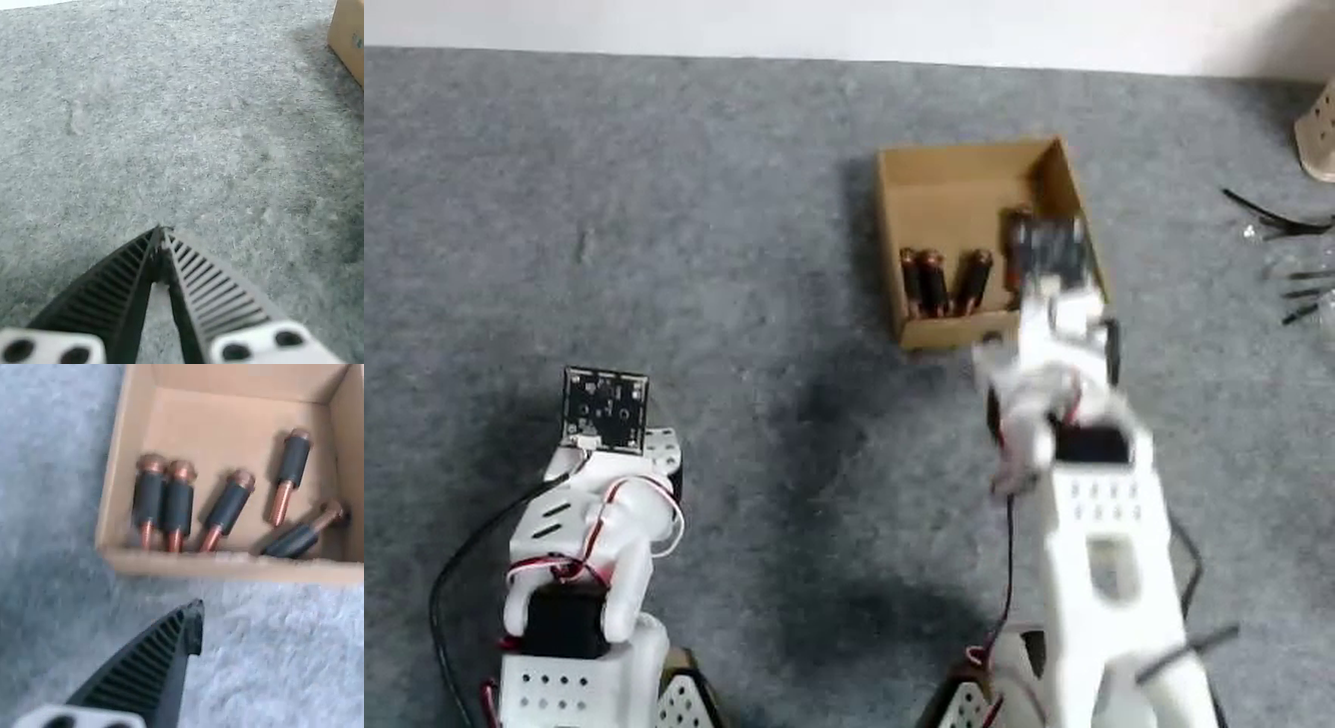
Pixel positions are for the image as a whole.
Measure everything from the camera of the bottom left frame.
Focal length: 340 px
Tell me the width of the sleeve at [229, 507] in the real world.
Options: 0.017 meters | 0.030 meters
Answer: 0.017 meters
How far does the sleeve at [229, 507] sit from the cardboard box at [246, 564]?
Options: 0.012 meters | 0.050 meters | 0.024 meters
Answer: 0.050 meters
